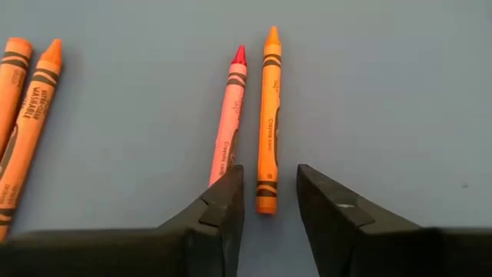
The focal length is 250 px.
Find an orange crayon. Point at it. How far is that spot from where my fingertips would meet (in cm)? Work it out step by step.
Where the fingertips would meet: at (268, 181), depth ≈ 10.9 cm
Orange crayon: at (268, 115), depth ≈ 10.8 cm
Ahead = object depth − fingertip depth = 10.8 − 10.9 = -0.1 cm
Right of the fingertips ≈ 0.0 cm
Down from the fingertips ≈ -2.8 cm
Total distance = √(ahead² + right² + down²) = √((-0.1)² + 0.0² + (-2.8)²) = 2.8 cm
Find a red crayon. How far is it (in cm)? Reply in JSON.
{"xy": [229, 115], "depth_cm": 10.6}
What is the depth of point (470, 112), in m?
0.120
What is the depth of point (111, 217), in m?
0.100
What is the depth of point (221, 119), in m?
0.108
